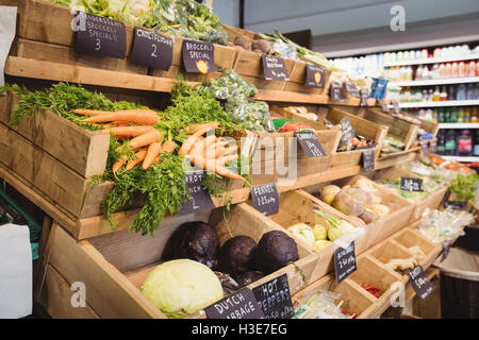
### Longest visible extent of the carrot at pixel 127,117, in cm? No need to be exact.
18 centimeters

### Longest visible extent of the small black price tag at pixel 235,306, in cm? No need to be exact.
11 centimeters

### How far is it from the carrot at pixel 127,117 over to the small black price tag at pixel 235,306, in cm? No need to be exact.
51 centimeters

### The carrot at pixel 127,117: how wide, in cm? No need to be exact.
3 centimeters

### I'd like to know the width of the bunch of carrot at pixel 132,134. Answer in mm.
169 millimeters

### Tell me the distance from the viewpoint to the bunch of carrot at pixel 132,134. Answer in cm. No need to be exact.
111 centimeters

